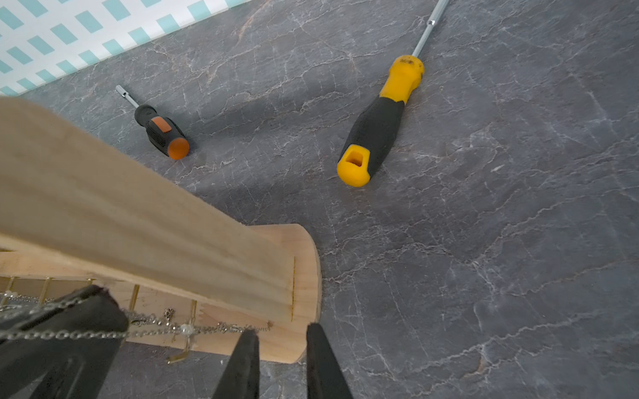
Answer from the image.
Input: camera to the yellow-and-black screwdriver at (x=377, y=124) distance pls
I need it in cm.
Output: roughly 22.4 cm
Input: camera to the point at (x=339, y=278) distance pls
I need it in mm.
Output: roughly 213 mm
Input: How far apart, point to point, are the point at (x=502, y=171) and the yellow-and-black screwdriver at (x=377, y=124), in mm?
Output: roughly 89 mm
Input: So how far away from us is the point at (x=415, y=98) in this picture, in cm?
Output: roughly 25.5 cm
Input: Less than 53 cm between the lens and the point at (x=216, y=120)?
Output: yes
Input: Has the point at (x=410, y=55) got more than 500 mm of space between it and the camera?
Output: no
